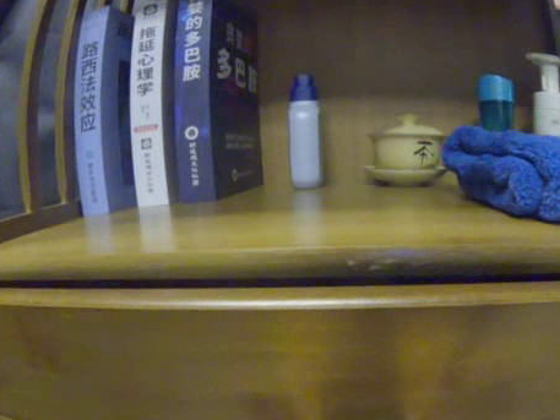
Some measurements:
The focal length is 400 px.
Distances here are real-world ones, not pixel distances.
point (438, 250) → point (422, 27) length = 45.3 centimetres
point (181, 353) depth from viewpoint = 14.4 centimetres
d_depth(point (440, 127), point (327, 387)) = 34.9 centimetres
point (455, 216) to point (181, 353) dist = 16.7 centimetres
distance from camera to point (438, 250) = 14.7 centimetres
